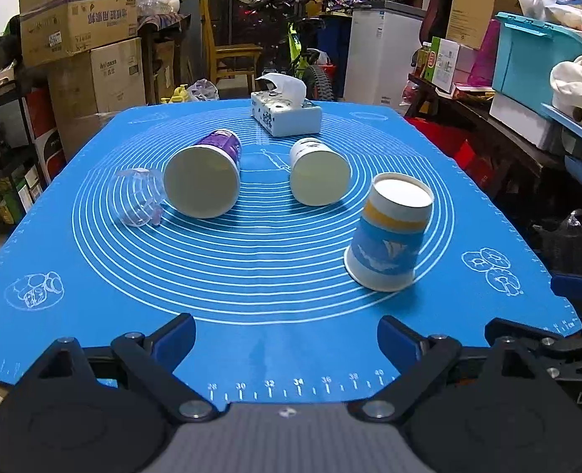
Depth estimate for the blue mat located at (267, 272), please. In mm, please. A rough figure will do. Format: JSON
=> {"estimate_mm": 263}
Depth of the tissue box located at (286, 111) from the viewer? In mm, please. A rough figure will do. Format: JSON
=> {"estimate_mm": 466}
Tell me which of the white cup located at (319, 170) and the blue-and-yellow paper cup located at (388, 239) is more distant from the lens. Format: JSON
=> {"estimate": "white cup"}
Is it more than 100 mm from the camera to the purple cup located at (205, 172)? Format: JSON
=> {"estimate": true}
